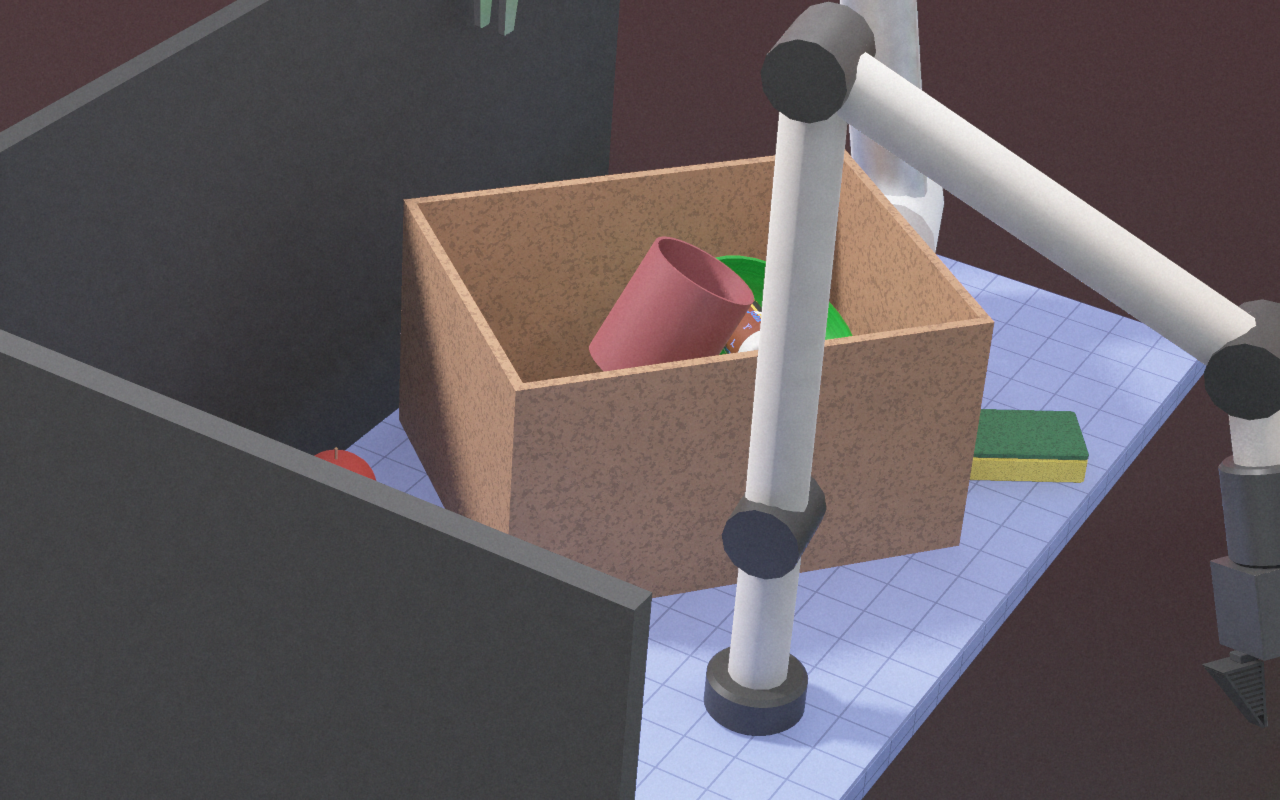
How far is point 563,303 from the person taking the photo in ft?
7.961

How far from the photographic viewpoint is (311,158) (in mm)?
2401

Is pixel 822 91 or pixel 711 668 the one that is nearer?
pixel 822 91

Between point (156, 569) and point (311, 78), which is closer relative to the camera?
point (156, 569)

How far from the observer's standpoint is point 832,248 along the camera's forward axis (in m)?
1.915

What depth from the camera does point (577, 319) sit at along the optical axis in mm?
2441

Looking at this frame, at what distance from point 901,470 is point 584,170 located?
72.4cm

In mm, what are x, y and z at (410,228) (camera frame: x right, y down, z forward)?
(-190, -142, 2315)

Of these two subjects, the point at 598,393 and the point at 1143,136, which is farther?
the point at 1143,136

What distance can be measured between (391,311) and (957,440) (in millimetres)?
608

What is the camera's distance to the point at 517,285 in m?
2.399

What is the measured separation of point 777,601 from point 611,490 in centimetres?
18.5

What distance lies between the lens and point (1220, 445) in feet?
12.123

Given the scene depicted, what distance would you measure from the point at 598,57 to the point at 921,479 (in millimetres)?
727

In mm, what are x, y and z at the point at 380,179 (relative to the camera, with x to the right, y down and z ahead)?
(-234, -198, 2516)

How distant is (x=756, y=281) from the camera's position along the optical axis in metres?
2.399

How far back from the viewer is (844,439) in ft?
7.321

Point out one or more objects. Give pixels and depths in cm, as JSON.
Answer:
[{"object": "mug", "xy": [672, 309], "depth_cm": 216.5}]
